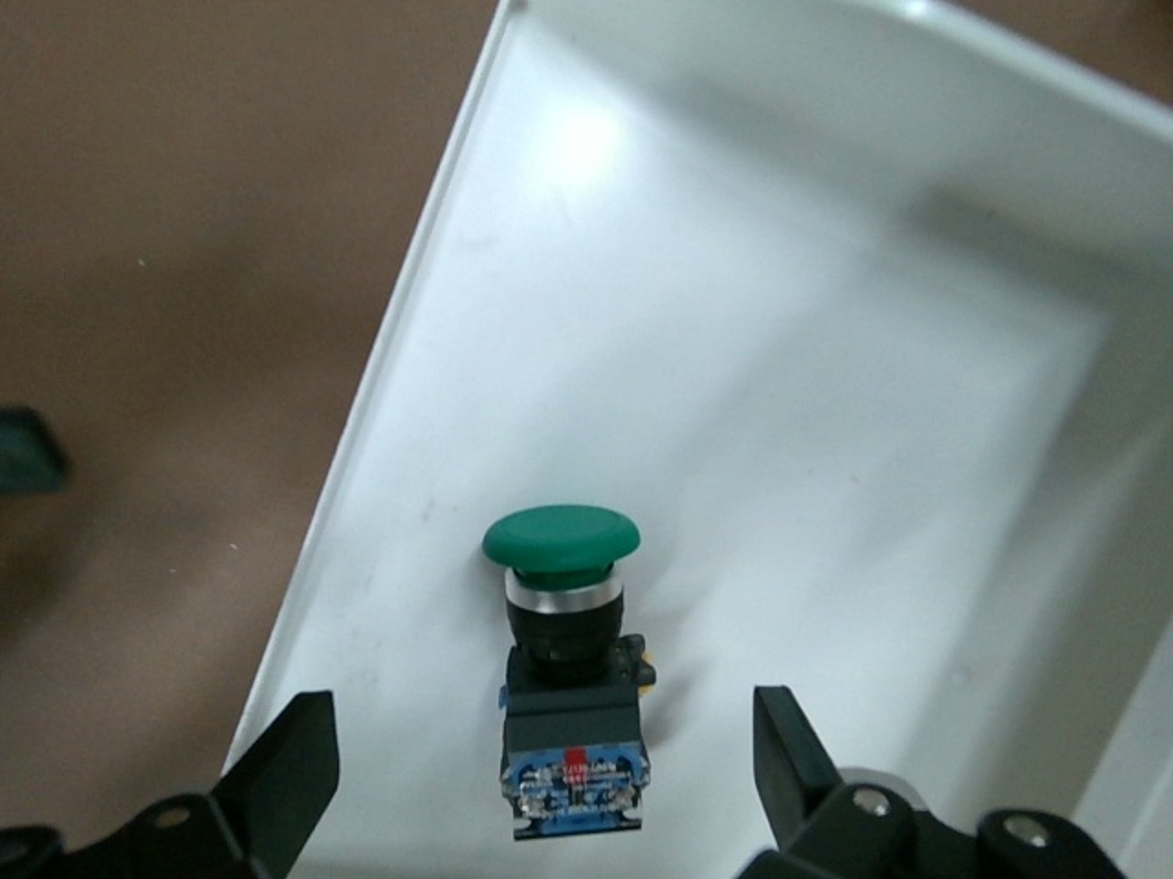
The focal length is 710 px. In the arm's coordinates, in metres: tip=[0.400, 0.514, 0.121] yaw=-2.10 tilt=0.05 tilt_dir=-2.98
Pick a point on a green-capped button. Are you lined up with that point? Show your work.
Green-capped button: pixel (563, 542)
Where the gripper would land: (546, 645)
Gap right in the image ≈ 0.006 m
Gap up in the image ≈ 0.028 m
Image right, in the arm's axes = (cos(yaw), sin(yaw)) = (cos(-2.10), sin(-2.10)) = (-0.505, -0.863)
Image up, in the arm's axes = (-sin(yaw), cos(yaw)) = (0.863, -0.505)
Move = gap right × image right + gap up × image up = 0.006 × (-0.505, -0.863) + 0.028 × (0.863, -0.505) = (0.021, -0.019) m
Goal = tip + move = (0.400, 0.514) + (0.021, -0.019) = (0.421, 0.495) m
Length of the move = √(0.021² + (-0.019)²) = 0.028 m
Lined up (within 0.02 m)? 0.028 ≥ 0.02, so no
